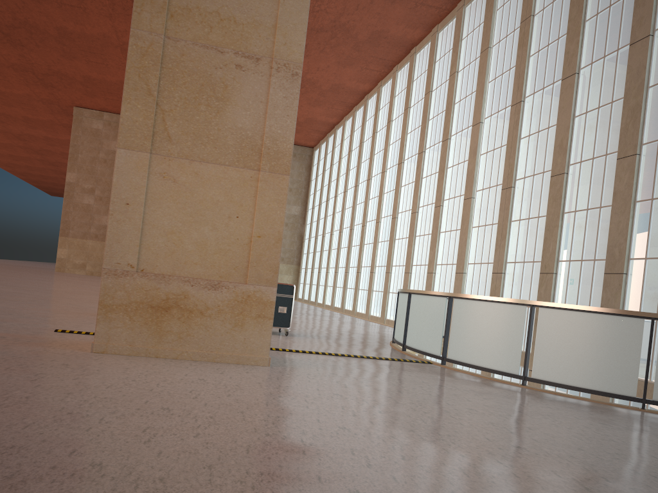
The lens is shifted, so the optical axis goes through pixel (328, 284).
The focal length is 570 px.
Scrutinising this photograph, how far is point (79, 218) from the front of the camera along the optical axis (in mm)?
59646

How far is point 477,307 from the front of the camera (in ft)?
42.0

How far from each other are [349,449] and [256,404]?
1.92 metres

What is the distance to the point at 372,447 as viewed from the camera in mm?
5759

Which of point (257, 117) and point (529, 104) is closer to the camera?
point (257, 117)

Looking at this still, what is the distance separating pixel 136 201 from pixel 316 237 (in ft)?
159

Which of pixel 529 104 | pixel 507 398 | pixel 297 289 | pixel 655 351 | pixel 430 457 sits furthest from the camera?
pixel 297 289

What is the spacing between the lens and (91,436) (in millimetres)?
5063

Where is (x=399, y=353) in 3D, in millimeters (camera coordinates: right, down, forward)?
(1916, 1898, 15486)

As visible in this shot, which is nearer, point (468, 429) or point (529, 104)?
point (468, 429)

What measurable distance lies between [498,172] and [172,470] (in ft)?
73.8

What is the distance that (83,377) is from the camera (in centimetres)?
758

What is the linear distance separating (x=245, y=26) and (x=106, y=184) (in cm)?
5496

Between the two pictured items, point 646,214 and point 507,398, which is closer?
point 507,398

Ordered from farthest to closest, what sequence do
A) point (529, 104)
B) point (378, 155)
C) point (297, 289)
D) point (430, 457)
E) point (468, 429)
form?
point (297, 289), point (378, 155), point (529, 104), point (468, 429), point (430, 457)

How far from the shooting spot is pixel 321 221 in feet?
188

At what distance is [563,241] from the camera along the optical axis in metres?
19.6

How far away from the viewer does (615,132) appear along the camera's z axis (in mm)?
17698

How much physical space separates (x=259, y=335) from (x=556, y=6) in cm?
1884

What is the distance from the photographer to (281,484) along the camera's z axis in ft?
14.4

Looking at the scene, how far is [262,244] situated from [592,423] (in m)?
6.13

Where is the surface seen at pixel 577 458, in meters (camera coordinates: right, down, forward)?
(2.73, 1.92, 6.24)

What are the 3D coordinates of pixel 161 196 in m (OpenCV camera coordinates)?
(-2.92, -1.52, 9.93)
